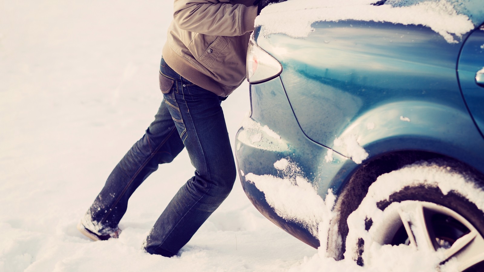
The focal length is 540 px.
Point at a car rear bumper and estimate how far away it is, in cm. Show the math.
Position in the image: (286, 164)
Edges: (253, 85), (318, 246)
Apparent span = sqrt((318 - 253)^2 + (246 - 85)^2) = 174 px
True span: about 73.1 cm
Distance = focal length * true span / apparent span = 540 * 73.1 / 174 = 226.9 cm
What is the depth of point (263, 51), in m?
2.29
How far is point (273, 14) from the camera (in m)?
2.32
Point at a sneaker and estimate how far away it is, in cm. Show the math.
Position in the image: (96, 235)
Edges: (77, 229), (118, 236)
Apparent span = sqrt((118 - 77)^2 + (236 - 229)^2) = 42 px
True span: about 23.8 cm
Distance = focal length * true span / apparent span = 540 * 23.8 / 42 = 306.0 cm
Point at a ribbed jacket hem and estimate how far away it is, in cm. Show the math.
Position in the image: (192, 72)
Edges: (162, 52), (226, 95)
Apparent span = sqrt((226 - 162)^2 + (95 - 52)^2) = 77 px
True span: about 37.1 cm
Distance = focal length * true span / apparent span = 540 * 37.1 / 77 = 260.2 cm
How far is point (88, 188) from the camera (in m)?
3.80
